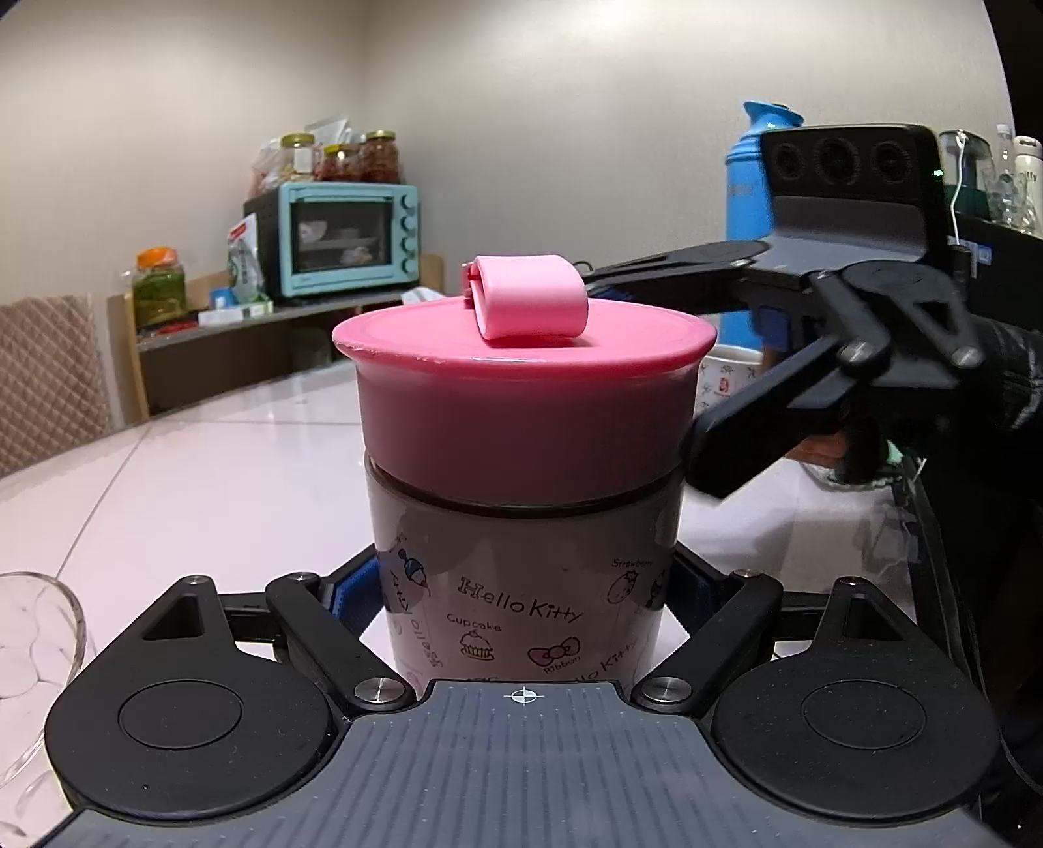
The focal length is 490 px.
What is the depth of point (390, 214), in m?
1.182
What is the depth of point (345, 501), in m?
0.302
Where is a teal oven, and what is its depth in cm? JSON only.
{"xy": [324, 237], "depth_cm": 107.5}
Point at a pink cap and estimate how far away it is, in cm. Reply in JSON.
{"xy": [555, 419], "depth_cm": 7.7}
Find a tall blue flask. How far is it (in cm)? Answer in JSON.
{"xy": [748, 186], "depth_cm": 42.0}
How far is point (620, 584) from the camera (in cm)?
9.4
